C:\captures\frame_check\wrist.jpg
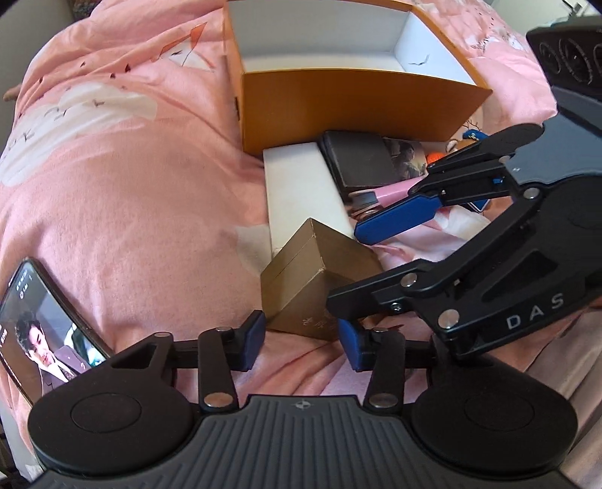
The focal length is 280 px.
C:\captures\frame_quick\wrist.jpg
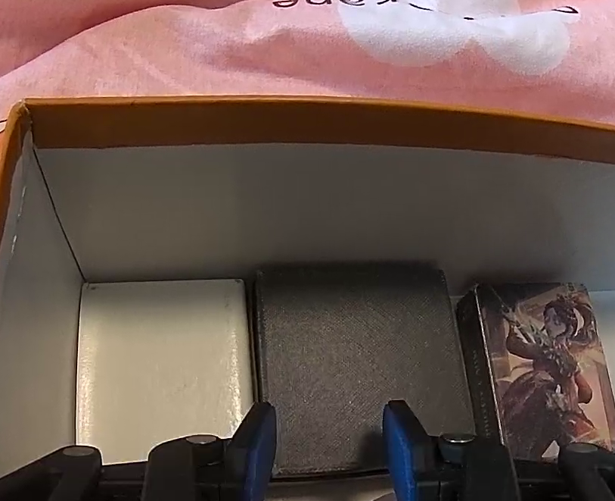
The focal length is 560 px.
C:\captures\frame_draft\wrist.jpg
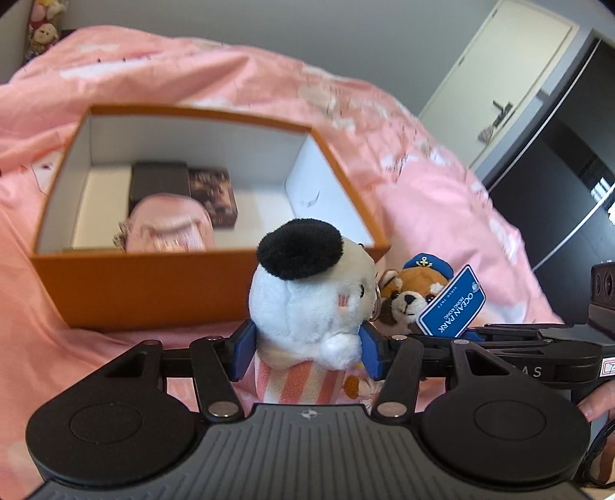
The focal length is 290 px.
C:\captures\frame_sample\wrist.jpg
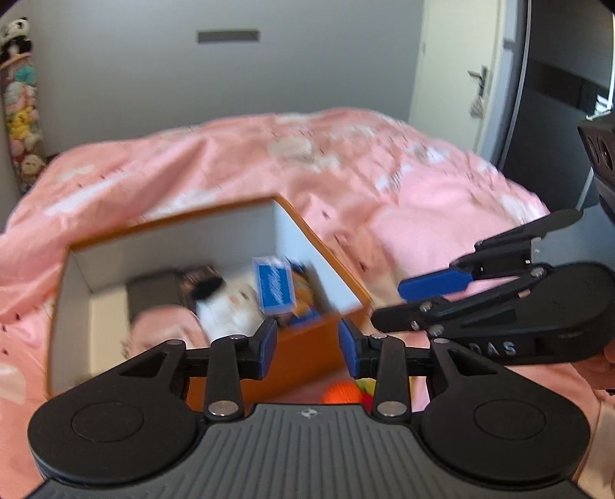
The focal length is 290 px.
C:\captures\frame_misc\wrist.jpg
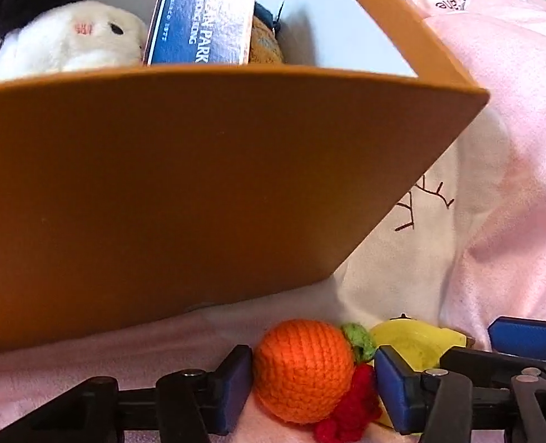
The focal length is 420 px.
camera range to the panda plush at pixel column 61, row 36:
4.8 inches
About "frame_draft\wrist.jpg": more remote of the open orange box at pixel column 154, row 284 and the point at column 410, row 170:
The point at column 410, row 170
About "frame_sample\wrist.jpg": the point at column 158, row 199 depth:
19.2 inches
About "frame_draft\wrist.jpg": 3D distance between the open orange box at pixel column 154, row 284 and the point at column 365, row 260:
5.6 inches
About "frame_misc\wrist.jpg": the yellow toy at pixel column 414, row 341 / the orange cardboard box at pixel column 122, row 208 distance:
5.6 inches
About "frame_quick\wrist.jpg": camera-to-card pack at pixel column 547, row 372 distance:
7.8 inches
